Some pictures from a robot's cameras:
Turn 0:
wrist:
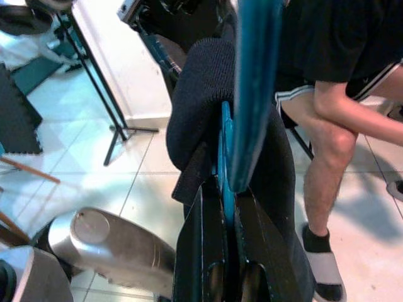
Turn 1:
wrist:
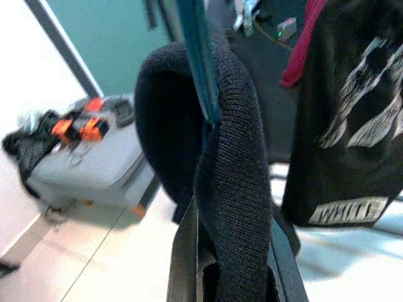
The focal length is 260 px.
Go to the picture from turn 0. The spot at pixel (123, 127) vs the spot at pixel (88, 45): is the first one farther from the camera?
Yes.
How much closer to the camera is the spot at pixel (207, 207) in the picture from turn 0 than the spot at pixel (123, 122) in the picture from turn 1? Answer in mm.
961 mm.
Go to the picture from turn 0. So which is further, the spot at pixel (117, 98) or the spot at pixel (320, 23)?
The spot at pixel (117, 98).
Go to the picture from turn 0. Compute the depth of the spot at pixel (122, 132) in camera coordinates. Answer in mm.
1439 mm.
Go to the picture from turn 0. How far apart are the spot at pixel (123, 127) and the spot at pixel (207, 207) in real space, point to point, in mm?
1471 mm.
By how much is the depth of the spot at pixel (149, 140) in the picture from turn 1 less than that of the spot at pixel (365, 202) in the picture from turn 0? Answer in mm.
845 mm.
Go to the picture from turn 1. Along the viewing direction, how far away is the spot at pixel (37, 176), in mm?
1006 mm.
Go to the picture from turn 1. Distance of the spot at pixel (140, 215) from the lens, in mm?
1122 mm.
